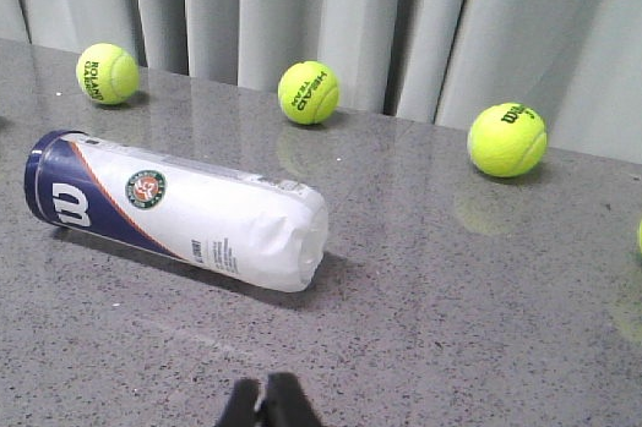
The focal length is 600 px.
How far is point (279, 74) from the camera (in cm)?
76.0
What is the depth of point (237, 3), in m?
0.753
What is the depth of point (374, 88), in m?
0.703
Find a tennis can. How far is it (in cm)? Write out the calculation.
Position in the image: (177, 209)
Endpoints: (25, 174), (325, 246)
Apparent size = √((325 − 25)² + (246 − 174)²) = 309 px
Actual size ≈ 22.6 cm
Depth = focal length × actual size / apparent size = 600 × 22.6 / 309 = 43.9 cm
